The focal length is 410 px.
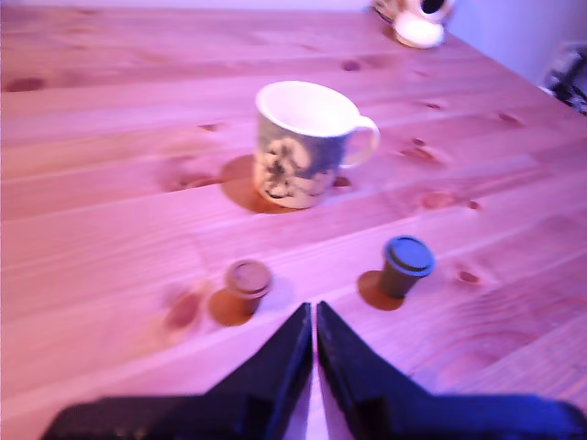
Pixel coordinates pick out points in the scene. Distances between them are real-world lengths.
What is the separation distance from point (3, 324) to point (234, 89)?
13.78 inches

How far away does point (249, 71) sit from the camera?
53.9 centimetres

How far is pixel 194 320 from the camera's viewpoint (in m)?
0.272

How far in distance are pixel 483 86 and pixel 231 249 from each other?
521mm

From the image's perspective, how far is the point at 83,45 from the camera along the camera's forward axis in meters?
0.507

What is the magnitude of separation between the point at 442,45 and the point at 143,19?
502mm

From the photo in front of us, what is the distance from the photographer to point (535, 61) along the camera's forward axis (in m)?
1.217

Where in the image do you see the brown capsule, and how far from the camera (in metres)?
(248,278), 0.264 metres

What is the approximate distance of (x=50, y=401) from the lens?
0.223 m

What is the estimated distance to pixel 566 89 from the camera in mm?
1331

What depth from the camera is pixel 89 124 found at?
1.312 feet

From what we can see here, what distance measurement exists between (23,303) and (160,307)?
8.2cm

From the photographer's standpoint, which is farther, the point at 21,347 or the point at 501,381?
the point at 501,381

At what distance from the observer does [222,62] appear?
54.2cm

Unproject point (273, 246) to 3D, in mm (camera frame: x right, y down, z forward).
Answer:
(-18, 18, 331)

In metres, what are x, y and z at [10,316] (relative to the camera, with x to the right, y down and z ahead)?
(-0.173, 0.057, 0.252)

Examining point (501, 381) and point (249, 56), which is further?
point (249, 56)

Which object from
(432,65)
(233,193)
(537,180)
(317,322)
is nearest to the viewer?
(317,322)
